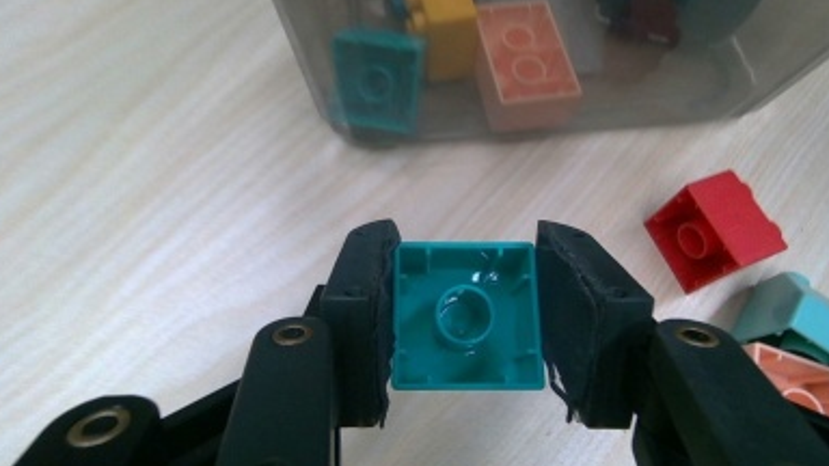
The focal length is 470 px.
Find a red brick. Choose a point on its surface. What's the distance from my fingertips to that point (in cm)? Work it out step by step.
Where the fingertips would meet: at (464, 268), depth ≈ 11.4 cm
Red brick: at (715, 229), depth ≈ 15.2 cm
Forward = object depth - fingertip depth = 15.2 - 11.4 = 3.8 cm
Right of the fingertips ≈ 8.5 cm
Down from the fingertips ≈ -1.0 cm
Straight-line distance = sqrt(forward^2 + right^2 + down^2) = sqrt(3.8^2 + 8.5^2 + (-1.0)^2) = 9.4 cm
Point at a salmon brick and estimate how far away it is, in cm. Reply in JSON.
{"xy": [806, 380], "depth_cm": 14.6}
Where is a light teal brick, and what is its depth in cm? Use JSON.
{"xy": [821, 322], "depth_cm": 14.1}
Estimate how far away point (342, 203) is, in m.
0.185
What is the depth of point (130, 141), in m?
0.193
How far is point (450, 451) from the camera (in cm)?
15.2
